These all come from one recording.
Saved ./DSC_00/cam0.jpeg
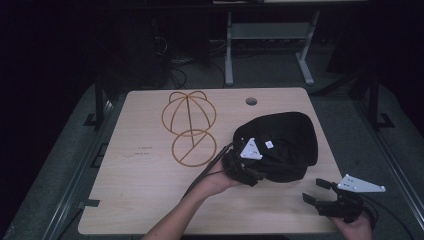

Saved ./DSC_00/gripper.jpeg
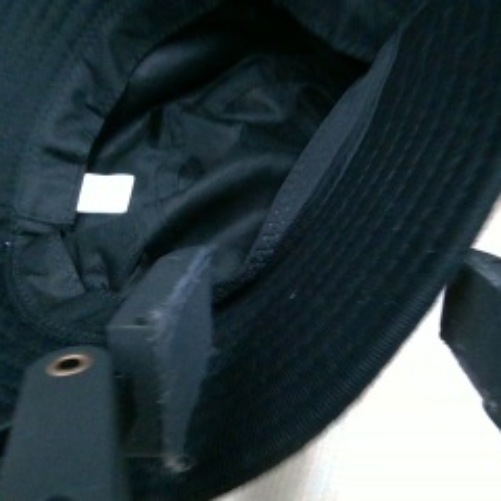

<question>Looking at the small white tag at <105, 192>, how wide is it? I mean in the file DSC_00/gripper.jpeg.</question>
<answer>Best guess: 3 cm.</answer>
